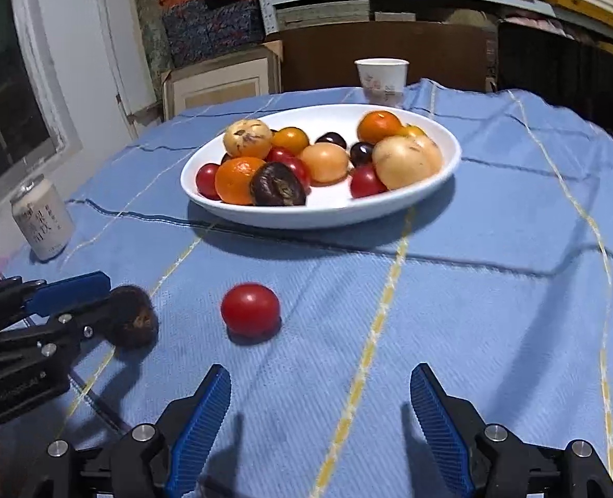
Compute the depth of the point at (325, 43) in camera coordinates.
approx. 112.0 cm

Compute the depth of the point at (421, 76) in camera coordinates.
approx. 107.0 cm

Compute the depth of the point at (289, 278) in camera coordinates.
approx. 20.3 cm

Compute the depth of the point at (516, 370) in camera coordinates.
approx. 12.5 cm

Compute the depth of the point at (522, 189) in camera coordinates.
approx. 24.7 cm

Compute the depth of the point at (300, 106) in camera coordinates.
approx. 52.3 cm

